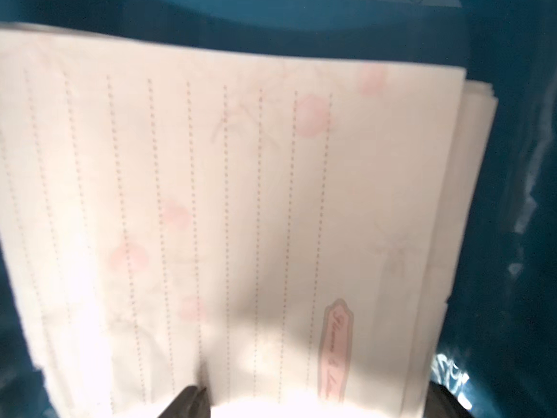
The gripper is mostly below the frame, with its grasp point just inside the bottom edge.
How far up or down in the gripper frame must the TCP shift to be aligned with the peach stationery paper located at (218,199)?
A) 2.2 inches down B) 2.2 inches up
B) 2.2 inches up
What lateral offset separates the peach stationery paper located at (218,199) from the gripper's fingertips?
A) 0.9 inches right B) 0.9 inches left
B) 0.9 inches left
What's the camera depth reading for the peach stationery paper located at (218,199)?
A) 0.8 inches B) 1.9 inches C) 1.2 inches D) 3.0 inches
D) 3.0 inches
